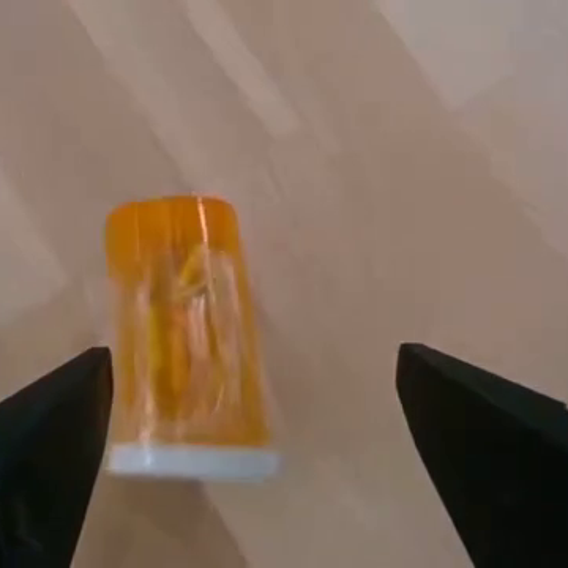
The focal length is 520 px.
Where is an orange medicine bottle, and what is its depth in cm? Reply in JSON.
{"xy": [180, 335], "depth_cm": 12.7}
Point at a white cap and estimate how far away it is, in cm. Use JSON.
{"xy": [188, 463], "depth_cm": 12.0}
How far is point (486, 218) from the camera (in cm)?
17.7
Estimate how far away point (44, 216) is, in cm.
16.6
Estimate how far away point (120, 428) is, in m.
0.12
